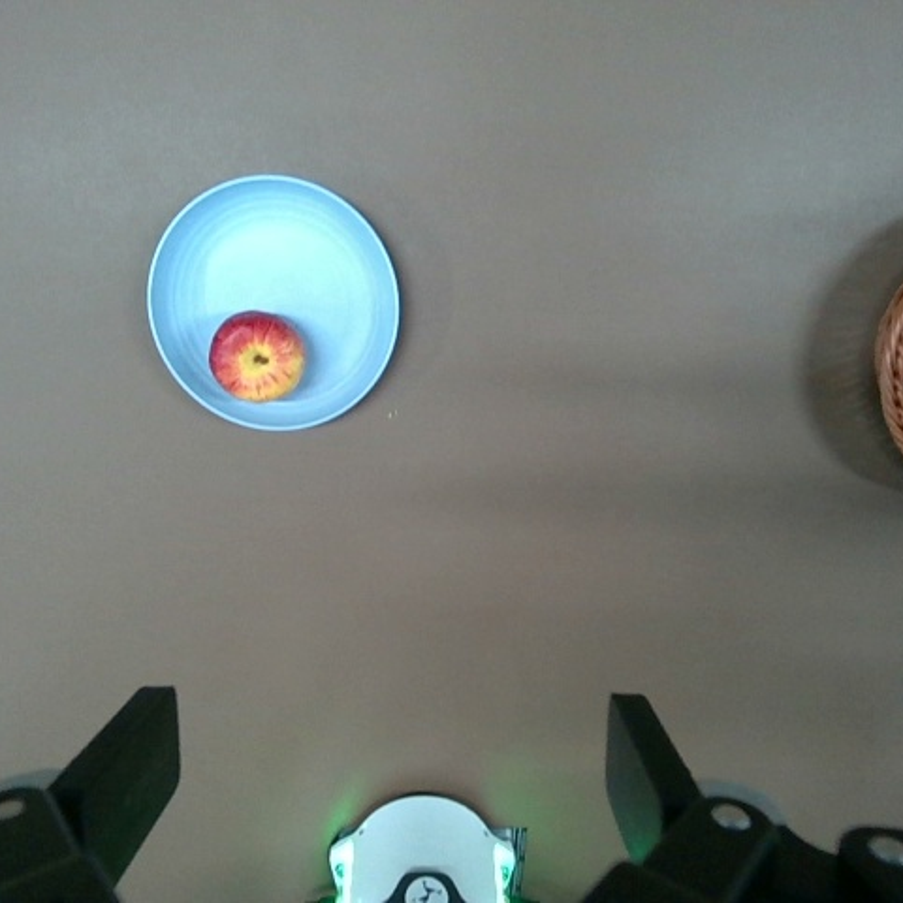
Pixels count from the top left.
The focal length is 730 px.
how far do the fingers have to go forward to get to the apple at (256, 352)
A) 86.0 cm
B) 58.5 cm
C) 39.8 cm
C
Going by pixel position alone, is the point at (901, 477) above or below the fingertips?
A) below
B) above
B
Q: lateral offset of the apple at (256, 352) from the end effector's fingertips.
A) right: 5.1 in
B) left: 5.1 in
B
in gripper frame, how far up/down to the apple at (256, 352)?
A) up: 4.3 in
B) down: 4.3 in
A
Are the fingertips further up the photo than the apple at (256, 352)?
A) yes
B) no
B
